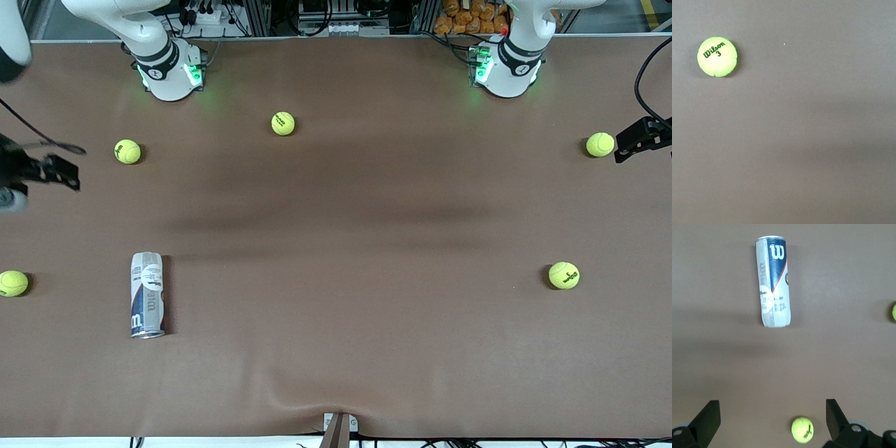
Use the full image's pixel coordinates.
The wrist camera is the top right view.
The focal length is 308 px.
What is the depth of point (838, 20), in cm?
55.3
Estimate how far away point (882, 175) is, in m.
0.61
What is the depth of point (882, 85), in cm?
57.4
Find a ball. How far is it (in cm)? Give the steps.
Location: (717, 56)
Edges: (696, 56), (738, 56)
Size in pixels = 738 - 696 = 42 px
True size: about 7.0 cm
Depth = focal length * true size / size in pixels = 308 * 7.0 / 42 = 51.3 cm
